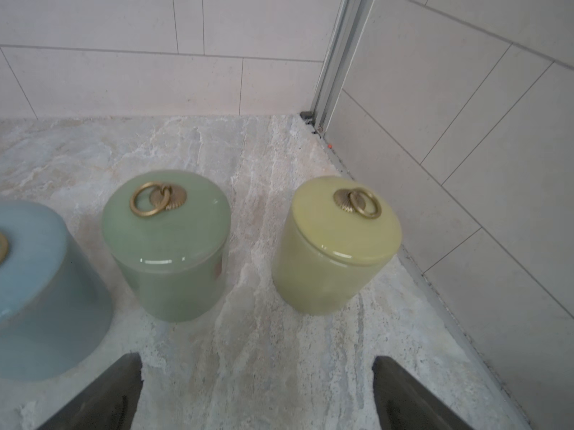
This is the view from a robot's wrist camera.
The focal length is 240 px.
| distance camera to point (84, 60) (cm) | 30.8 |
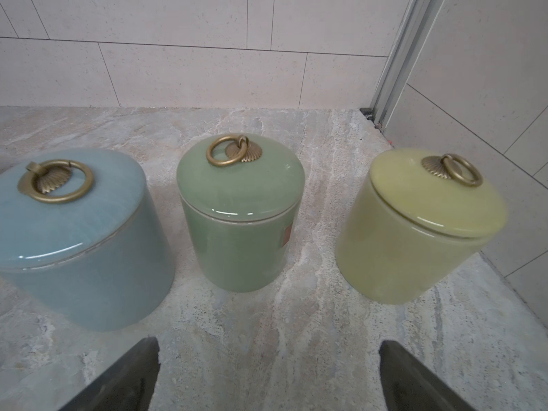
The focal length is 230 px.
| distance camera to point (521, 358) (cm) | 16.8 |
